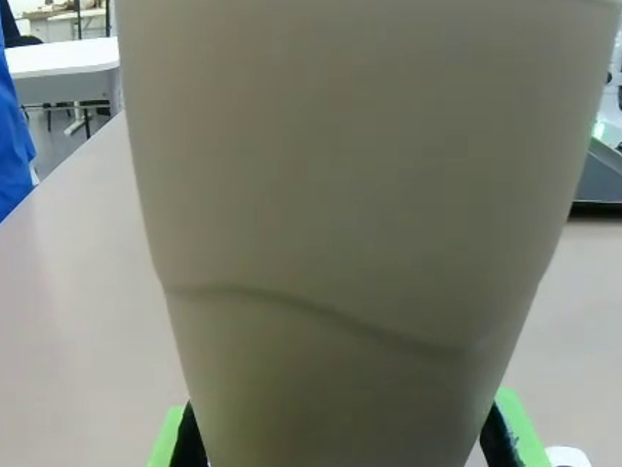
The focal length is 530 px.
pixel (242,273) distance to camera (mm): 76
pixel (102,219) depth estimate (mm): 341
pixel (496,205) / pixel (242,273) distance (mm): 37
pixel (181,90) depth (mm): 67
pixel (299,71) depth (mm): 62
closer to viewer pixel (255,461) vs pixel (496,205): pixel (496,205)
